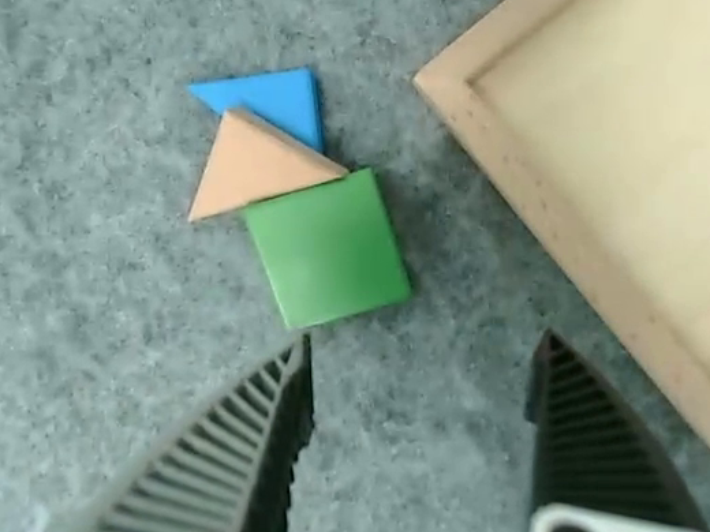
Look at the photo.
Operator: The tan triangle at 254,169 is how far from the camera? Report lengths in mm.
Robot: 144 mm.
Operator: distance from camera to the blue triangle at 272,97? Report lengths in mm.
Robot: 151 mm.
Operator: Estimate the camera's range to the green square at 327,248. Report lengths in mm.
Robot: 144 mm.
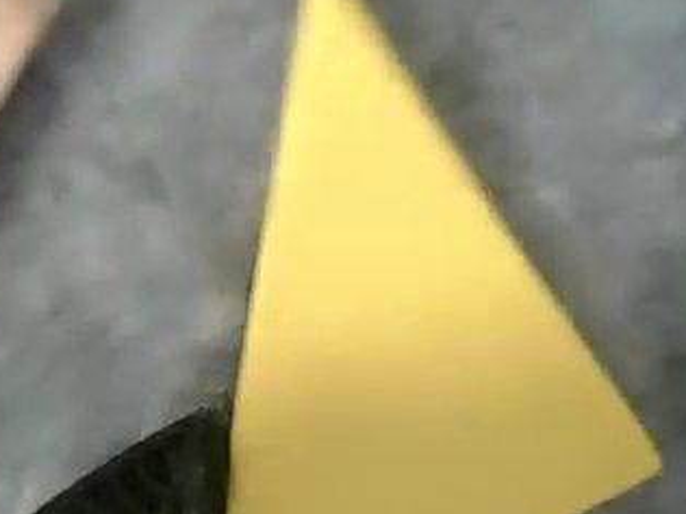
Operator: Pixel 33,98 is how far from the camera? Report lengths in mm.
Robot: 101 mm.
Operator: distance from camera to pixel 202,79? Report lengths in mm.
Robot: 101 mm.
Operator: Estimate the camera's range to the yellow triangle at 411,315. Report lengths in mm.
Robot: 104 mm.
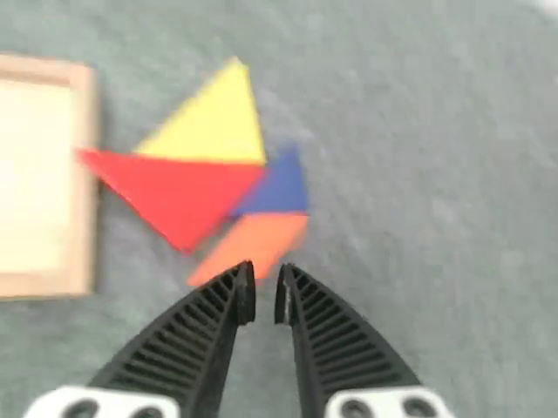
Operator: The orange parallelogram at 254,248 is how far from the camera? Report lengths in mm.
Robot: 202 mm.
Operator: distance from camera to pixel 440,267? Report lengths in mm.
Robot: 244 mm.
Operator: Estimate the camera's range to pixel 434,19. Report lengths in mm.
Robot: 324 mm.
